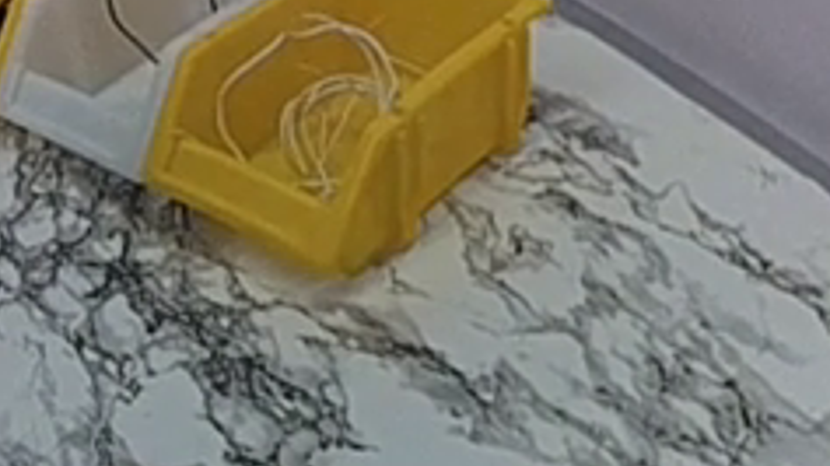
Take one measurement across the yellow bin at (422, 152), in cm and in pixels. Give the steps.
Physical size ~ 15.6 cm
Edge pixels: (188, 52), (490, 153)
Apparent size = sqrt((490 - 188)**2 + (153 - 52)**2) = 318 px
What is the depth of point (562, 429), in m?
0.49
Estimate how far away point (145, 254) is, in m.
0.57
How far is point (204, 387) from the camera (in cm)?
51.2
